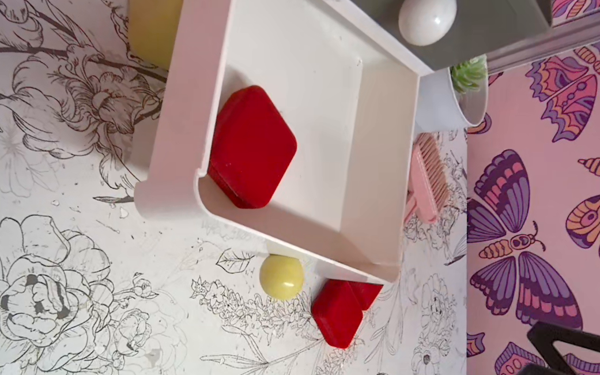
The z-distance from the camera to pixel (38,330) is 0.213m.
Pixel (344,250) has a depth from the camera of 0.312m.
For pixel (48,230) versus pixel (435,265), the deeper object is pixel (435,265).
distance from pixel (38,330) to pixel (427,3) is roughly 0.288m
